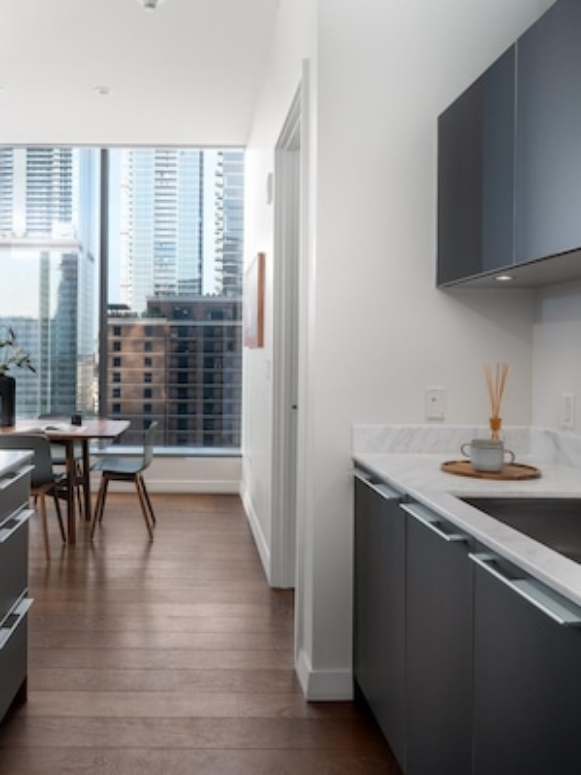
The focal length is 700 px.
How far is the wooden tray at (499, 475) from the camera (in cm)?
202.1
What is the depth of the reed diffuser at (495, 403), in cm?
228.0
